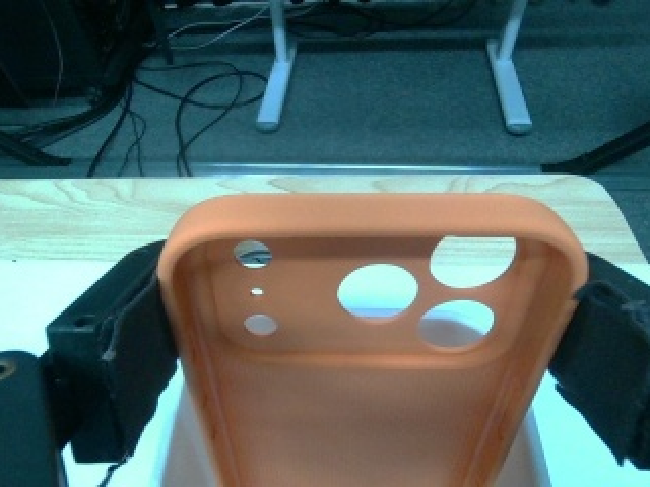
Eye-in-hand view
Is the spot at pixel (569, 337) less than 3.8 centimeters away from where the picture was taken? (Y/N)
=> N.
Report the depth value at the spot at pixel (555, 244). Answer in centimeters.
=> The spot at pixel (555, 244) sits 7.3 centimeters from the camera.
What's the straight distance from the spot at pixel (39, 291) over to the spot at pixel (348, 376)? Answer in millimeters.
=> The 3D distance between the spot at pixel (39, 291) and the spot at pixel (348, 376) comes to 246 millimeters.
